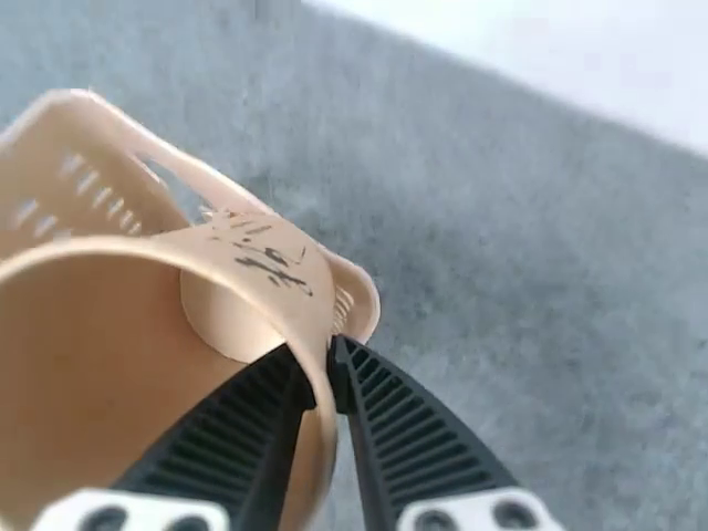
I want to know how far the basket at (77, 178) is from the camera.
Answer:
22.8 cm
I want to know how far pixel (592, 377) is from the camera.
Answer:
34.0 cm
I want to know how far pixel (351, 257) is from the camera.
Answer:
34.8 cm
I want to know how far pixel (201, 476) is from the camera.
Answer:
8.3 cm
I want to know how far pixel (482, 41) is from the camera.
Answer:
41.6 cm
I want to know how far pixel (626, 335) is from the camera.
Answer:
35.2 cm
